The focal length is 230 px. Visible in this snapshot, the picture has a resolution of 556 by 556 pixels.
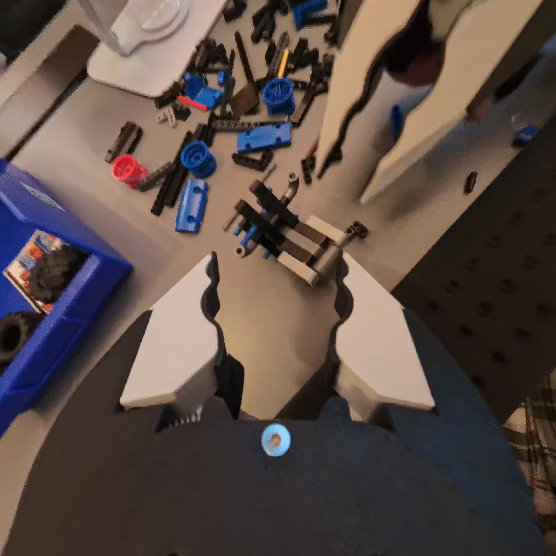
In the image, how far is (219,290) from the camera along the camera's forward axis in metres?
0.22

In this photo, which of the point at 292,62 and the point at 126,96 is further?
the point at 126,96

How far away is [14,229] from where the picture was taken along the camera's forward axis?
0.30 metres

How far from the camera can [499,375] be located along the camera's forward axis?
5.77 inches

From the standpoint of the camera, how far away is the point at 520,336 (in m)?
0.15

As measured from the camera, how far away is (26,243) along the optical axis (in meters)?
0.30

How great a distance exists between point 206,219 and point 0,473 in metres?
0.33

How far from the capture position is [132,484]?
4.3 cm

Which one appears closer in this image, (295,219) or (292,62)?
(295,219)

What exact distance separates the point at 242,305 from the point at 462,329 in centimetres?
16.8

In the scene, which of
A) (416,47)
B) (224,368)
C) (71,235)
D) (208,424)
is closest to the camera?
(208,424)

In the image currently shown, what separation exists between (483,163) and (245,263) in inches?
8.59

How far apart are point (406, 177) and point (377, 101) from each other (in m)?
0.09

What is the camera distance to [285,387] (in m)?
0.19

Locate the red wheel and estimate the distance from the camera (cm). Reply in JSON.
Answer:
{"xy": [128, 170], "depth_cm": 26.5}

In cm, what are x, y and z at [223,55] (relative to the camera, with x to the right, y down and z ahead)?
(-6.4, -26.1, 27.4)

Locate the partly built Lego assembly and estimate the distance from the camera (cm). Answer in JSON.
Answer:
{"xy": [288, 240], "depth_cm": 16.7}

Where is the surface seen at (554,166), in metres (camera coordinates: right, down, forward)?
(0.192, -0.077, 0.162)

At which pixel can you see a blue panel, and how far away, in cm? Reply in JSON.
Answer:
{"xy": [192, 204], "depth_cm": 23.8}

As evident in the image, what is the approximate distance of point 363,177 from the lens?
214mm
